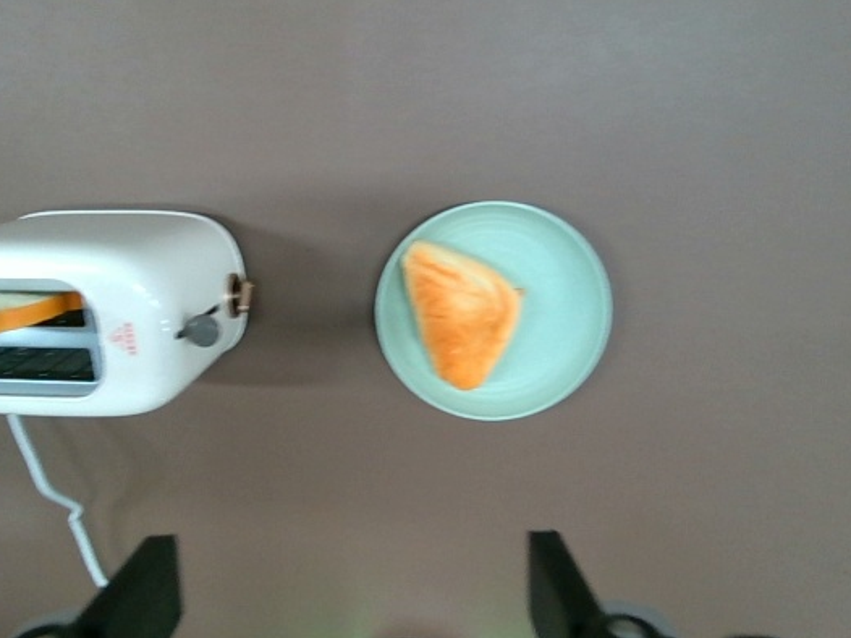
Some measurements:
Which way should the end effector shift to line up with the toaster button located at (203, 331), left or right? Easy: left.
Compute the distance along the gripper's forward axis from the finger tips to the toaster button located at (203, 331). 29.4 cm ahead.
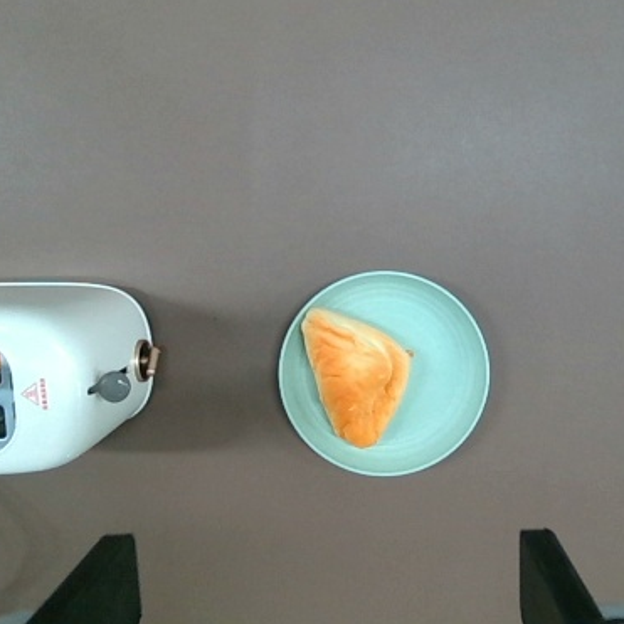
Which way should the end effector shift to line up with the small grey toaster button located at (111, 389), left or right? Easy: left.
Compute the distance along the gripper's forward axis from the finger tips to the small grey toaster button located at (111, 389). 34.4 cm ahead.
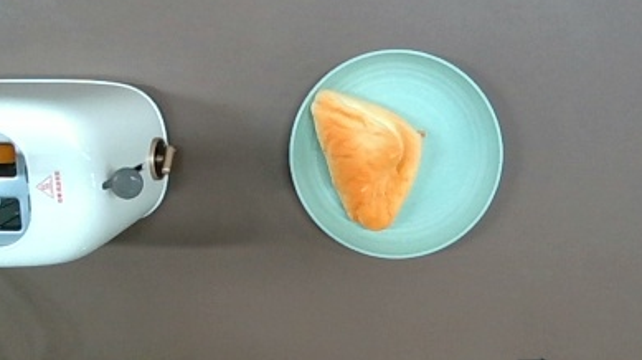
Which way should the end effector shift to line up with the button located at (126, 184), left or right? Easy: left.
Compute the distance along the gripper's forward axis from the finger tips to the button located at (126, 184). 32.9 cm ahead.
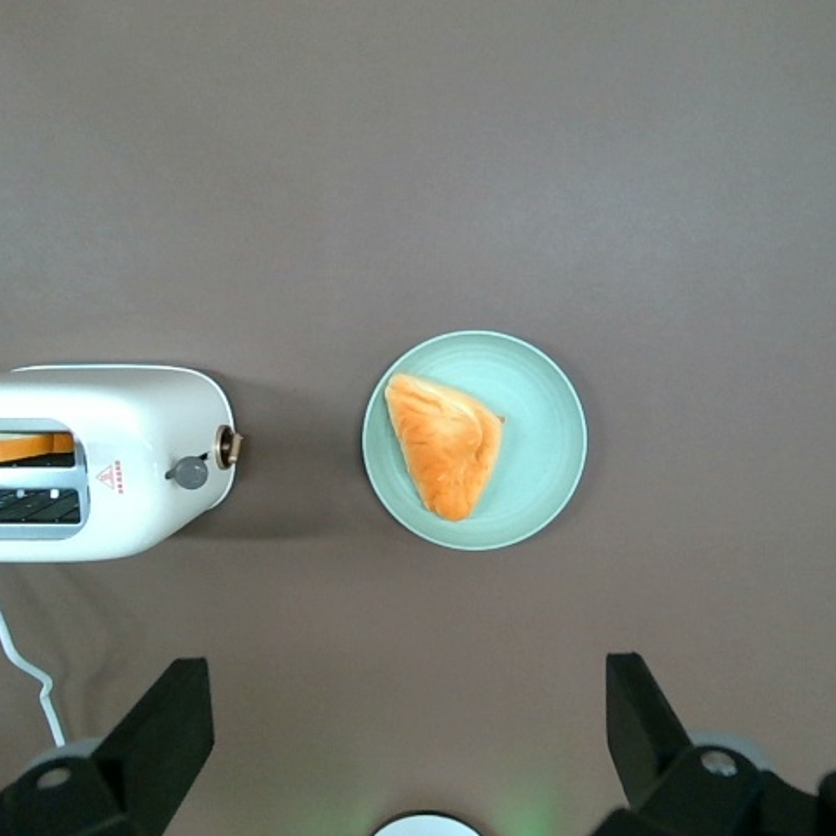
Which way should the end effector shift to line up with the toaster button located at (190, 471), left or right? Easy: left.
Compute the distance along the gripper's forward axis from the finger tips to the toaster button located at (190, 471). 32.9 cm ahead.
